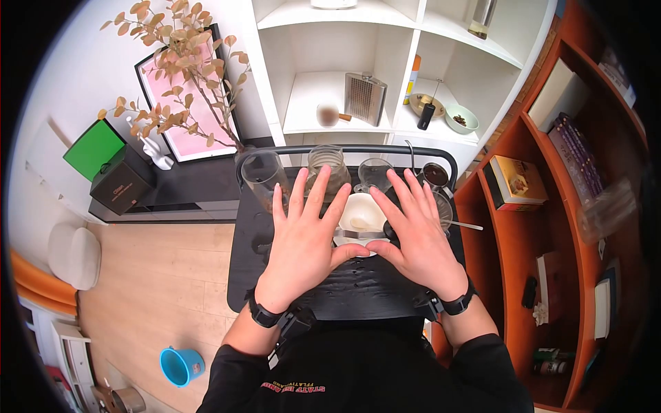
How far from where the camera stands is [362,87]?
507 mm

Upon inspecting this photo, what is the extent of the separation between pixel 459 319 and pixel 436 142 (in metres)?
0.572

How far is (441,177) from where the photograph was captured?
1.546 ft

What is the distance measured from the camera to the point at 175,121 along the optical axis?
1.815 feet

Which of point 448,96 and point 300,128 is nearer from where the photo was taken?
point 300,128

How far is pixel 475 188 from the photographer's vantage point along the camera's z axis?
0.714 meters

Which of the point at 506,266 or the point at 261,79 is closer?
the point at 261,79

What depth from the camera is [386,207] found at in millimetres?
254

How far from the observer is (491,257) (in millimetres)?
760

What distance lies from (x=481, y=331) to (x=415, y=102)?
2.262 ft

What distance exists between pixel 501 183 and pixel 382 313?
595mm

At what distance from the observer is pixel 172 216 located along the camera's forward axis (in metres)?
1.176

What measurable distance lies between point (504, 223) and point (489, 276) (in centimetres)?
32.5

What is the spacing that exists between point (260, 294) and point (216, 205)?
3.417 ft

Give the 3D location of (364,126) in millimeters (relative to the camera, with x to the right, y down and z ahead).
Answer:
(98, -283, 618)

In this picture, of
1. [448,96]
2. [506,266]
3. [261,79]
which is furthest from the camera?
[448,96]

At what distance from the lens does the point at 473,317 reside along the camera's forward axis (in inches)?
10.01

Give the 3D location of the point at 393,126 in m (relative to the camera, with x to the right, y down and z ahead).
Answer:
(0.188, -0.280, 0.599)

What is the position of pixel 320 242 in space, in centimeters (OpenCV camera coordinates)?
(-1.5, 3.1, 25.3)

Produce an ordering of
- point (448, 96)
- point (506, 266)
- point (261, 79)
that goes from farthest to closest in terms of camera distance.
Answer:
point (448, 96) → point (506, 266) → point (261, 79)

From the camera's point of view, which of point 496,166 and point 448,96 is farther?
point 448,96

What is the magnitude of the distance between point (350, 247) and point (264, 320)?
15.7 cm

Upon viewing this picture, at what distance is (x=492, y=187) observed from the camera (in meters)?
0.613
